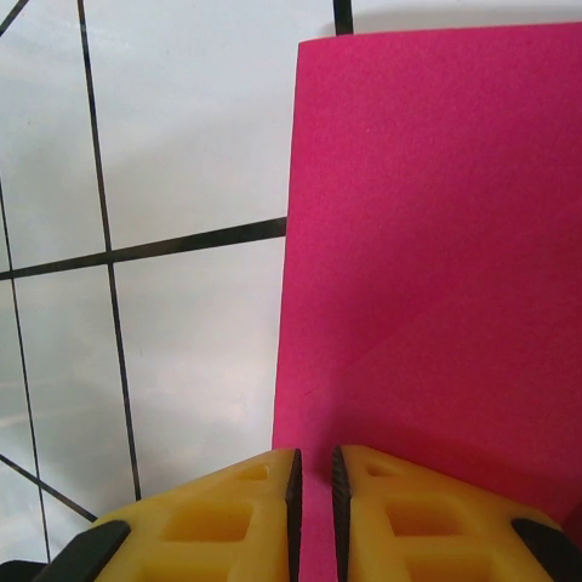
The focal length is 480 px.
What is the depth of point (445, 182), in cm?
7.2
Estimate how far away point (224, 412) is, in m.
0.122
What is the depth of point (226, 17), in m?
0.105
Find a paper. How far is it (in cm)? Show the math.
Pixel: (467, 243)
Endpoints: (485, 28), (485, 486)
Size in the image = 486 − 28 = 458 px
True size ≈ 6.7 cm
Depth = focal length × true size ÷ size in the image = 480 × 6.7 ÷ 458 = 7.0 cm
